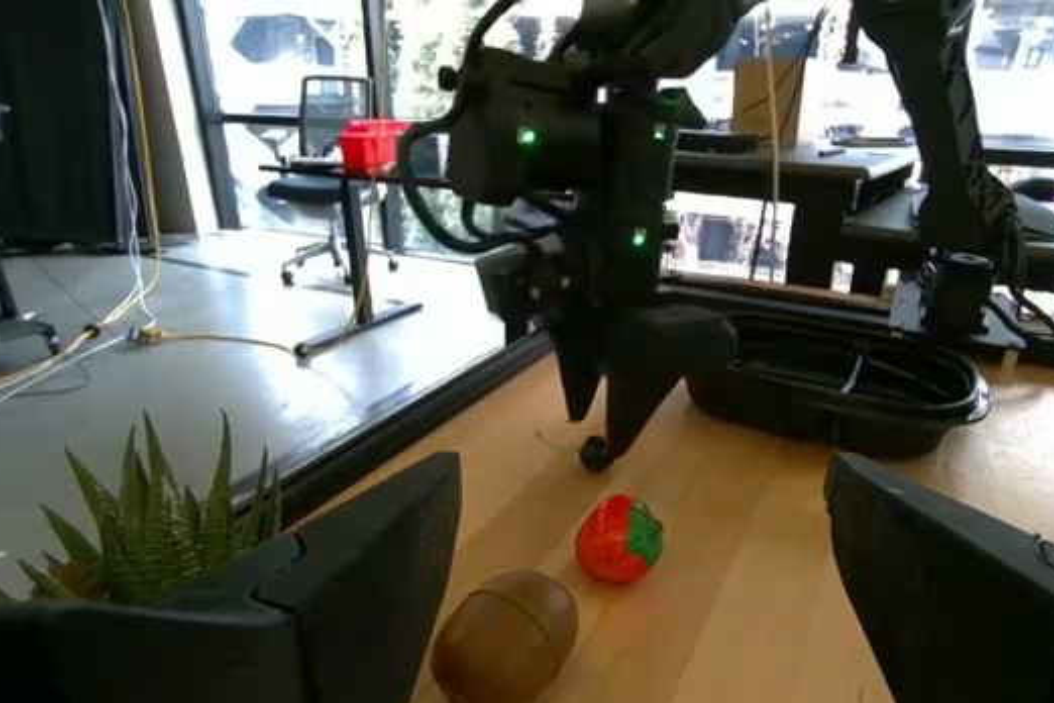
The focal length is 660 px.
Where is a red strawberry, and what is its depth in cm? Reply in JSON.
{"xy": [618, 536], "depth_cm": 33.1}
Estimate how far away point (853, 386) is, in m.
0.50
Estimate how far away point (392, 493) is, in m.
0.09
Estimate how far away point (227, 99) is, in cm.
379.1
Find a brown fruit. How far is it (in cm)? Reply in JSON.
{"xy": [503, 645], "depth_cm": 25.3}
